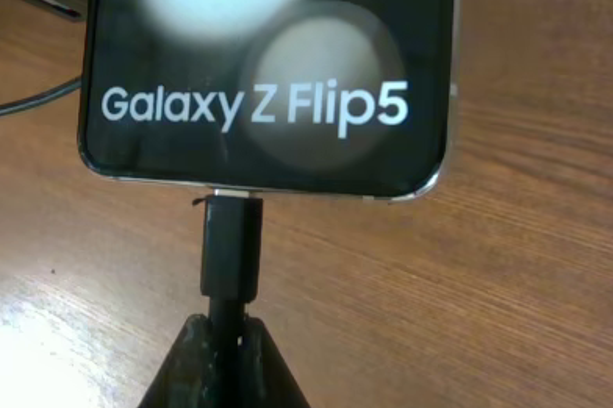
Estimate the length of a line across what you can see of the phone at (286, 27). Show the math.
True span: about 7.1 cm
Edges: (89, 16), (453, 38)
Span in the image = sqrt((453 - 89)^2 + (38 - 16)^2) = 365 px
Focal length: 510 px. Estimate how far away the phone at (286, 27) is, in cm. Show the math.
Depth = focal length * true span / span in the image = 510 * 7.1 / 365 = 9.9 cm
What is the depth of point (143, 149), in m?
0.10
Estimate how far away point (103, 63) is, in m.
0.10
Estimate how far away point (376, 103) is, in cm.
8.4
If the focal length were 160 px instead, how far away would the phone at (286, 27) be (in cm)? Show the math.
Depth = focal length * true span / span in the image = 160 * 7.1 / 365 = 3.1 cm
